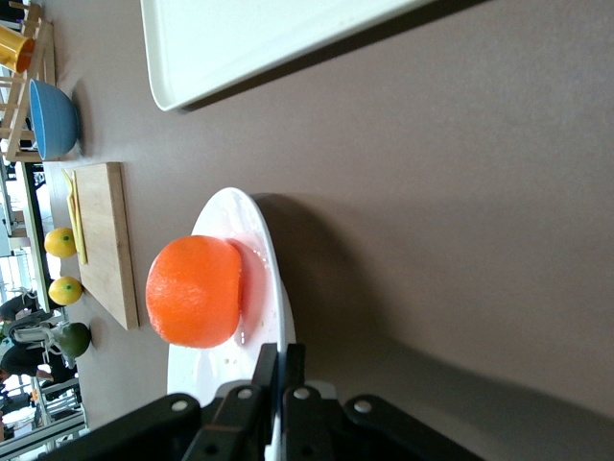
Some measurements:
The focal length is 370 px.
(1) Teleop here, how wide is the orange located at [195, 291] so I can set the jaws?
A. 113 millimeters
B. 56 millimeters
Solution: B
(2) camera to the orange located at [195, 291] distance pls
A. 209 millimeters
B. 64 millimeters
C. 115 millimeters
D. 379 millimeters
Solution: A
